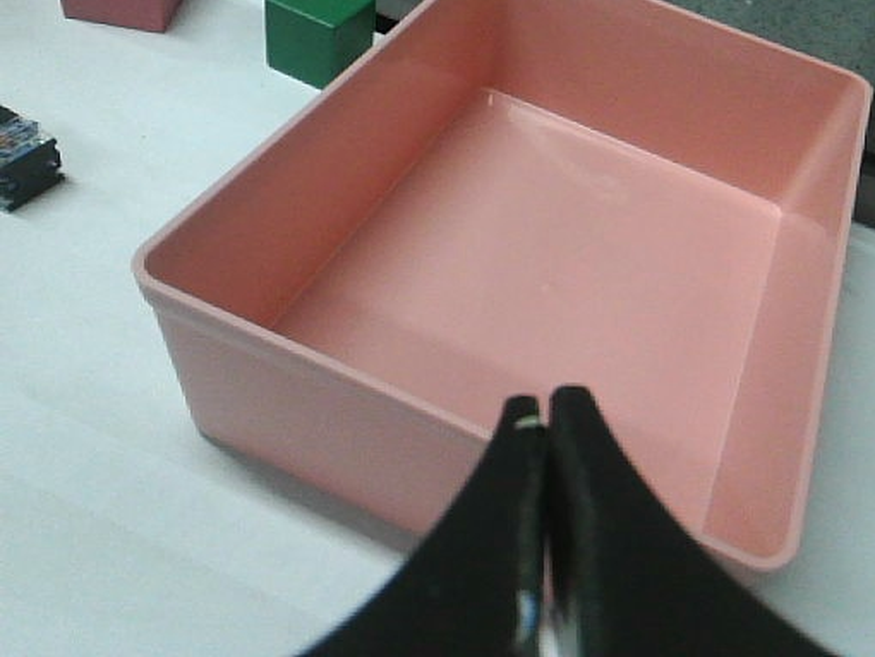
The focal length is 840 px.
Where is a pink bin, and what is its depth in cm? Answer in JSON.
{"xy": [580, 184], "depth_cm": 52.2}
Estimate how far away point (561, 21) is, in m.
0.521
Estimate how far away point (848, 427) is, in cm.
43.7
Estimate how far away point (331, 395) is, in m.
0.287
